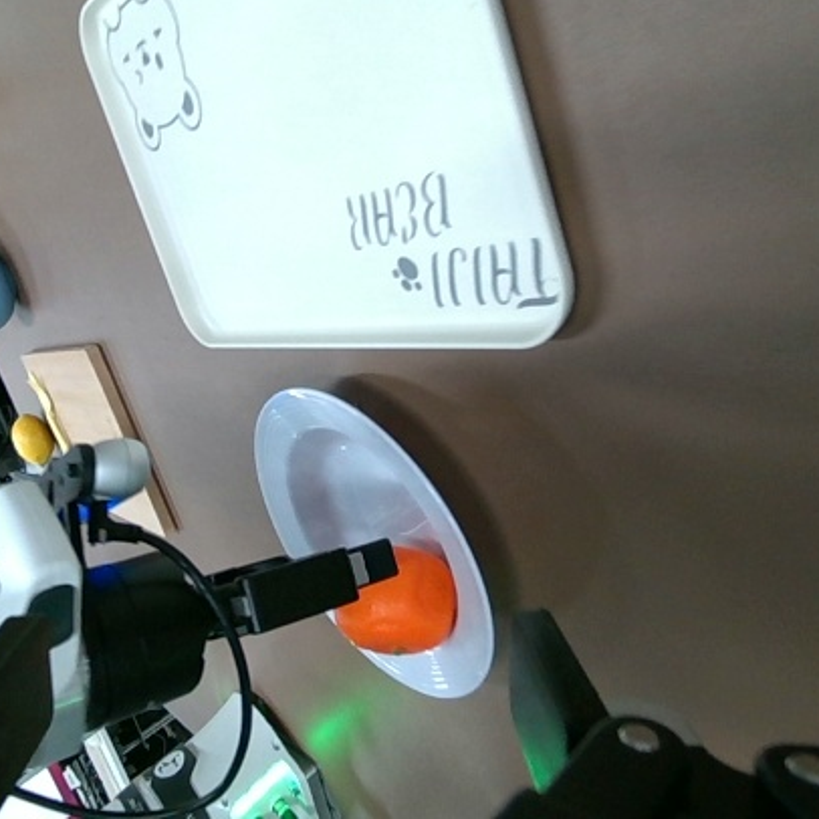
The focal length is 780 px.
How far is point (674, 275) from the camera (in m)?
0.293
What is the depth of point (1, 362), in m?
1.351
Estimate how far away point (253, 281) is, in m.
0.540
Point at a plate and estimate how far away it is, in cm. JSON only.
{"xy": [339, 485], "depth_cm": 53.6}
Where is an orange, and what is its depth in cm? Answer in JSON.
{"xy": [402, 616], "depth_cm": 45.8}
